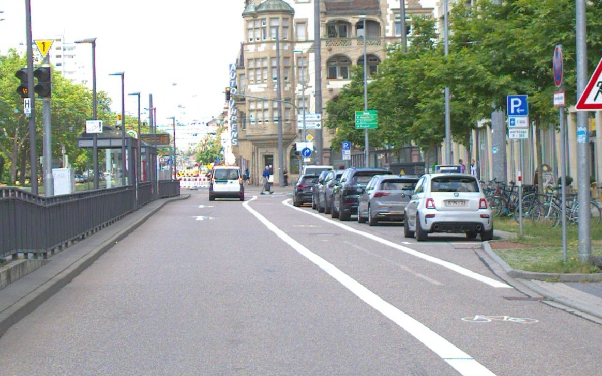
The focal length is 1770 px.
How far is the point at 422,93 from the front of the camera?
7326 centimetres

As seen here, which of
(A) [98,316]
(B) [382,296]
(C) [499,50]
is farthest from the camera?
(C) [499,50]

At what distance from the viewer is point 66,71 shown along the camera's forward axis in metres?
31.1

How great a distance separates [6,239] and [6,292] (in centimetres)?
158

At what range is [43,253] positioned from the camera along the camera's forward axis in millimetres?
24572

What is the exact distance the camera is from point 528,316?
19.4 metres

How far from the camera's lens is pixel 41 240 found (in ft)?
80.2

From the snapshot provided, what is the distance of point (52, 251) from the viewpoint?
25.9 m

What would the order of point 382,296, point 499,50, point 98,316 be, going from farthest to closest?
point 499,50, point 382,296, point 98,316

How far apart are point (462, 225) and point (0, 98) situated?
18.9 m

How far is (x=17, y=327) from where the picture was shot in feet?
53.6

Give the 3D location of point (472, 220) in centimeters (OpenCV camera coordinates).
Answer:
(371, 69, 3836)

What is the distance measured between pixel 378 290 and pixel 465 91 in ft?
105

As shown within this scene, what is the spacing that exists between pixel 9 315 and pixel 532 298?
7654mm

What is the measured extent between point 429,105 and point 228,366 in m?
61.6

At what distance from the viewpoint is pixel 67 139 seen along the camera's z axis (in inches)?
1229

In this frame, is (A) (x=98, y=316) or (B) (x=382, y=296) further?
(B) (x=382, y=296)

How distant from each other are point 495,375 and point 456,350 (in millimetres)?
1922

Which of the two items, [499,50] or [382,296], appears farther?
[499,50]

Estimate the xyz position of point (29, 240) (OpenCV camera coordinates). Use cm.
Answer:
(-353, 68, 2296)

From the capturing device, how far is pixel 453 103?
2366 inches

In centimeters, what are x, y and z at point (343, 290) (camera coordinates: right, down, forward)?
(55, 132, 2302)
